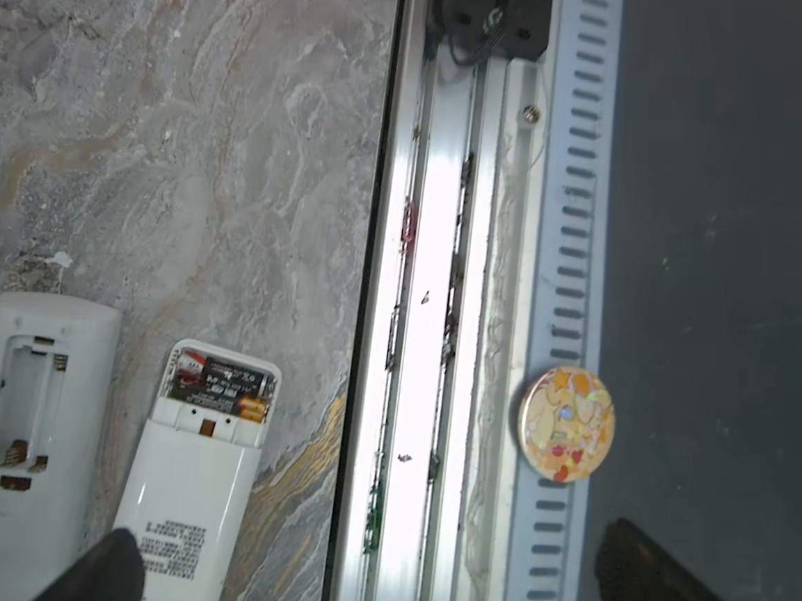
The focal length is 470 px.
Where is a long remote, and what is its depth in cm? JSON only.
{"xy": [33, 467], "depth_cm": 20.0}
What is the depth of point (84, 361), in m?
0.20
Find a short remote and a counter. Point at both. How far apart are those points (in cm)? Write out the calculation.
Short remote: pixel (191, 524), depth: about 20.8 cm
Counter: pixel (161, 69), depth: about 23.4 cm
Difference in the image plane: about 20.2 cm
Depth difference = 23.4 - 20.8 = 2.6 cm
Distance = sqrt(difference in the image plane^2 + depth difference^2) = sqrt(20.2^2 + 2.6^2) = 20.4 cm
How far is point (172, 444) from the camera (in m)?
0.21
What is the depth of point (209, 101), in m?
0.24
